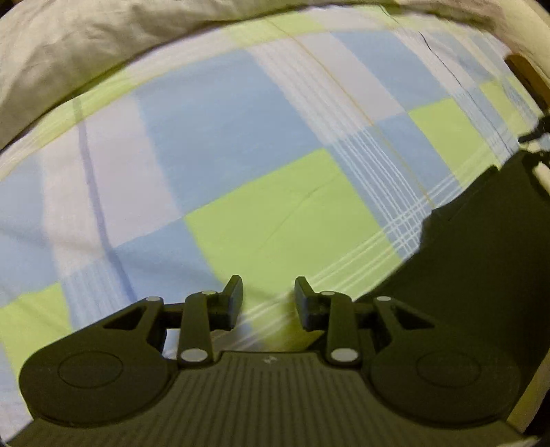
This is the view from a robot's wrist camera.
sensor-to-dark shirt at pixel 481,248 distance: 23 cm
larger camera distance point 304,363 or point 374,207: point 374,207
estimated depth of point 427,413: 4 cm
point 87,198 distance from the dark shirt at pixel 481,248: 44 cm
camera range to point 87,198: 21 cm
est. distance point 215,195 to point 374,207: 15 cm
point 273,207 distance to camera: 23 cm
